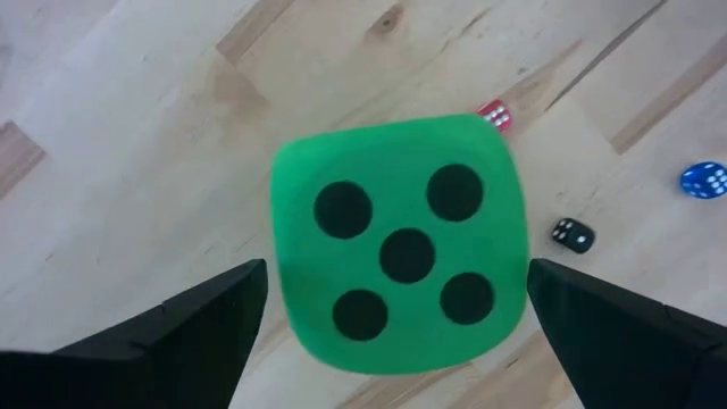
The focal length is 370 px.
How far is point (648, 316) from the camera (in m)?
0.069
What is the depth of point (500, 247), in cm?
10.9
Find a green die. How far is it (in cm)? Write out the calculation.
Position in the image: (397, 245)
Edges: (279, 266), (525, 229)
Span in the image = √((525 − 279)² + (266 − 229)²) = 249 px
Actual span ≈ 7.5 cm
Distance = focal length × actual span ÷ span in the image = 370 × 7.5 ÷ 249 = 11.1 cm
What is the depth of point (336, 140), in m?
0.108
